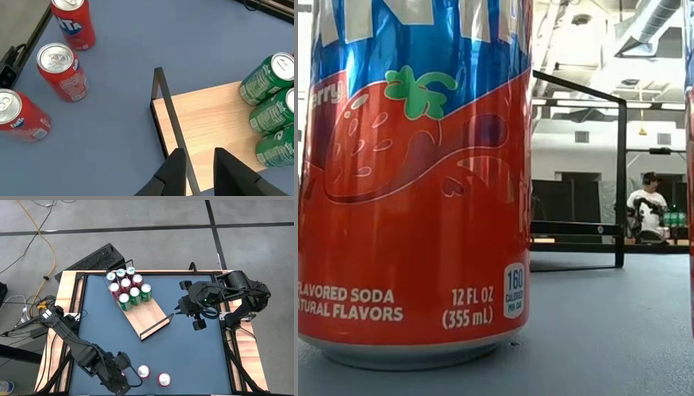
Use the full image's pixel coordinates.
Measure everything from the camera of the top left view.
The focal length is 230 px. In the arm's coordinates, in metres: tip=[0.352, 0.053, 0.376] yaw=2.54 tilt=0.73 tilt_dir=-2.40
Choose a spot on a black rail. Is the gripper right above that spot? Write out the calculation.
Black rail: pixel (173, 125)
Going straight down, the gripper lands at: (147, 192)
Gap right in the image ≈ 0.019 m
Gap up in the image ≈ 0.081 m
Image right, in the arm's axes = (cos(yaw), sin(yaw)) = (cos(2.54), sin(2.54)) = (-0.824, 0.566)
Image up, in the arm's axes = (-sin(yaw), cos(yaw)) = (-0.566, -0.824)
Move = gap right × image right + gap up × image up = 0.019 × (-0.824, 0.566) + 0.081 × (-0.566, -0.824) = (-0.062, -0.056) m
Goal = tip + move = (0.352, 0.053) + (-0.062, -0.056) = (0.290, -0.003) m
Distance to move = √((-0.062)² + (-0.056)²) = 0.084 m
Lined up (within 0.02 m)? 0.084 ≥ 0.02, so no
